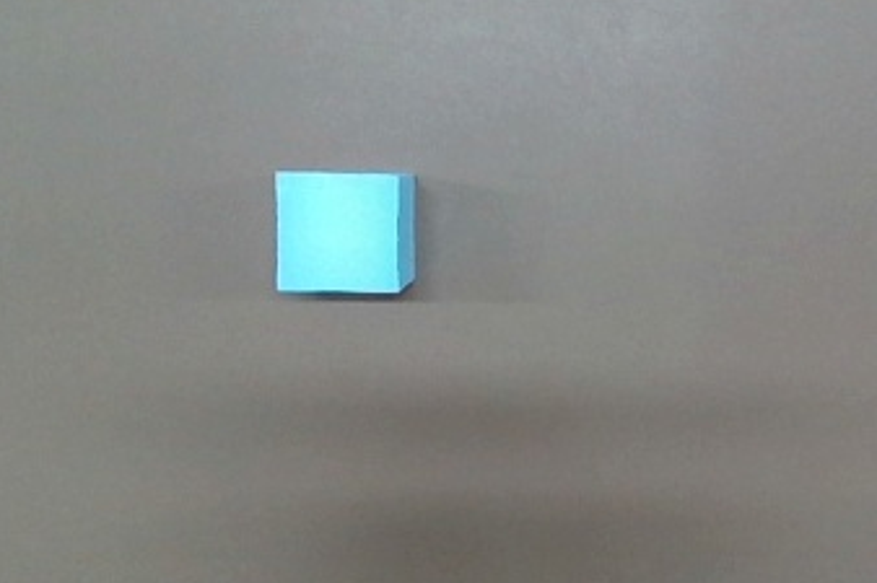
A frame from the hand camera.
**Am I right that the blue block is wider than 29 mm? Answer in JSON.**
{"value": true}

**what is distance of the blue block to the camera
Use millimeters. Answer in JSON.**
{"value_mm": 518}

